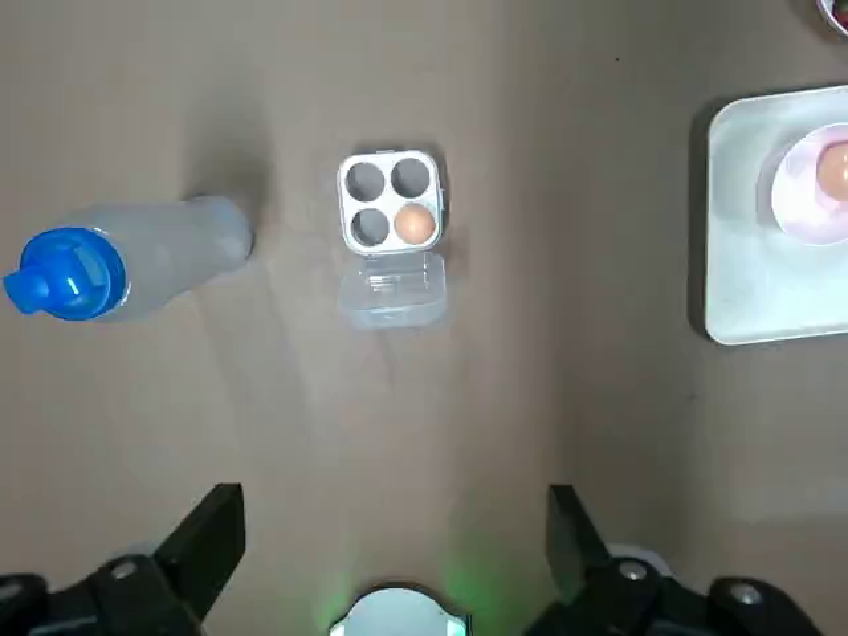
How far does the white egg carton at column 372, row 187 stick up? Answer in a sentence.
I'd say 3 cm.

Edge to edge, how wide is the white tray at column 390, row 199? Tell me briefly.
Just about 11 cm.

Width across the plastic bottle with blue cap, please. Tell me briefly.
Approximately 9 cm.

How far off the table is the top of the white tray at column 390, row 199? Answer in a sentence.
Its top is 3 cm up.

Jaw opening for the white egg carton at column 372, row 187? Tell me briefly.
Probably around 11 cm.

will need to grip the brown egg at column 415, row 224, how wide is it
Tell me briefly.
Approximately 4 cm.

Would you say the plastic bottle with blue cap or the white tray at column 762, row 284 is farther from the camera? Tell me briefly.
Probably the white tray.

